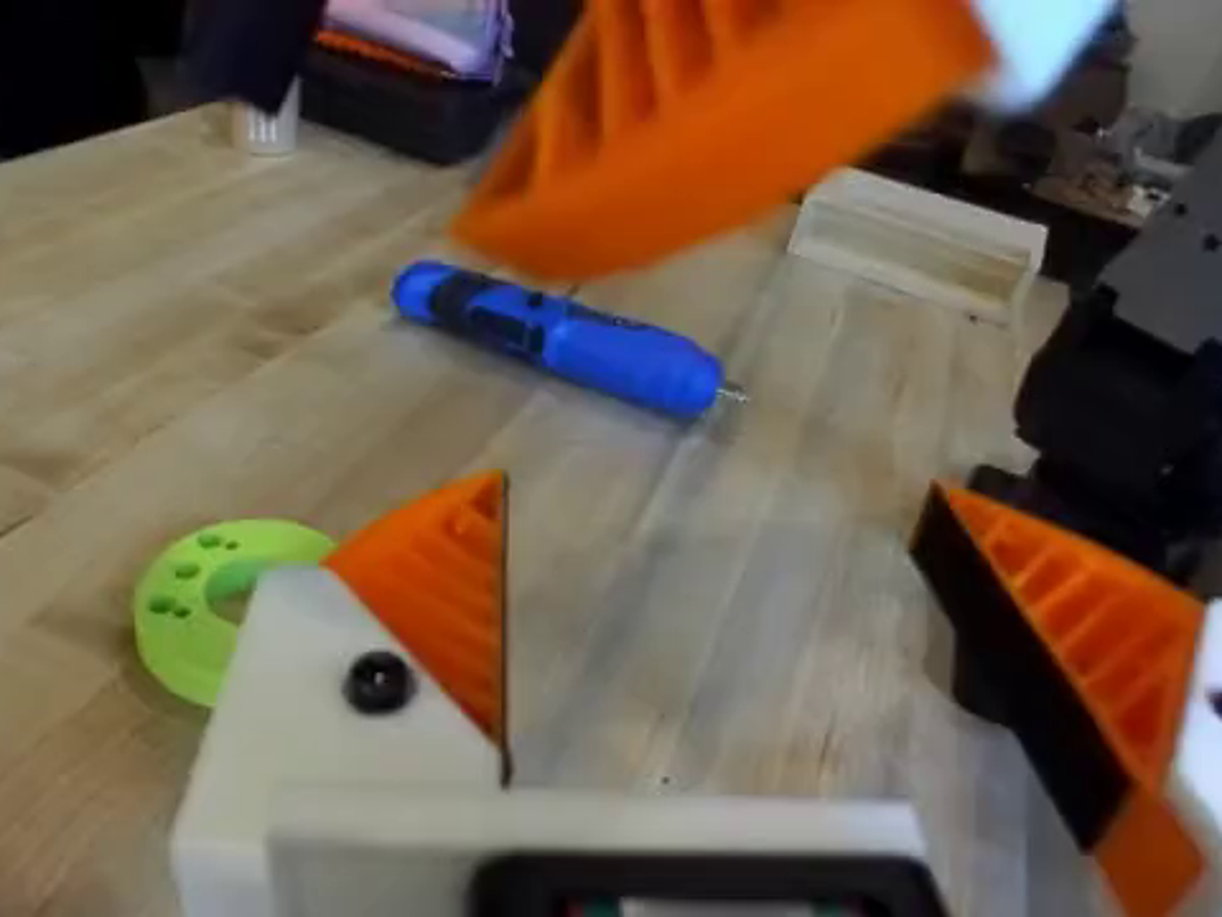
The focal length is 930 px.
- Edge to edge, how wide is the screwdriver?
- The screwdriver: about 4.3 cm.
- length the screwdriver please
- Looks like 23.0 cm.
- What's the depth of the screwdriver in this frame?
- The depth is 53.2 cm.
